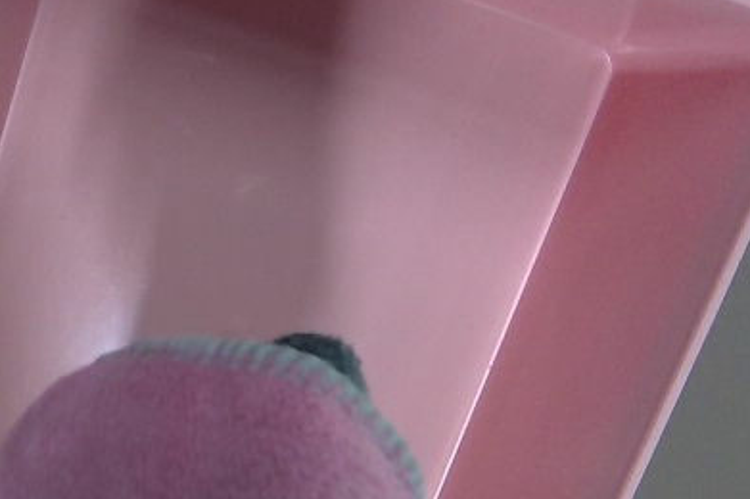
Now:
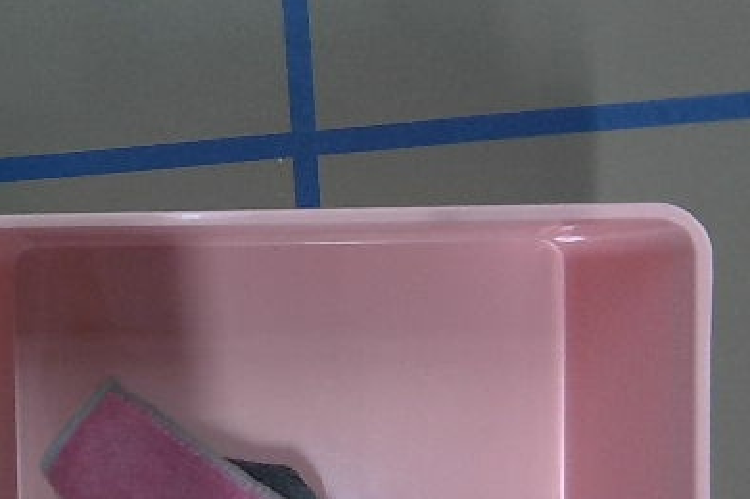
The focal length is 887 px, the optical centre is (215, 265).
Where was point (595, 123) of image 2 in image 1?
out of view
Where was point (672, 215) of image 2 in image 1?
out of view
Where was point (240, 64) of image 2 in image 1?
out of view
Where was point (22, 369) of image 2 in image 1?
out of view
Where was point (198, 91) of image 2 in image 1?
out of view
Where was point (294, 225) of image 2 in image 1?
out of view
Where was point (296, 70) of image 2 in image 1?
out of view
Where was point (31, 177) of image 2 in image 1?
out of view
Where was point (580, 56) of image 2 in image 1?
out of view
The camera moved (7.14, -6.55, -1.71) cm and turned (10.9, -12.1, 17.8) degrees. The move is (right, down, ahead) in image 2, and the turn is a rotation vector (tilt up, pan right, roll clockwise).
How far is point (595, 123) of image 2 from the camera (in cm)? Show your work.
In image 1: out of view, so can't triangulate
Depth by eye ≈ 34.3 cm
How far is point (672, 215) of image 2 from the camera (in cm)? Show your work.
In image 1: out of view, so can't triangulate
Depth by eye ≈ 24.5 cm
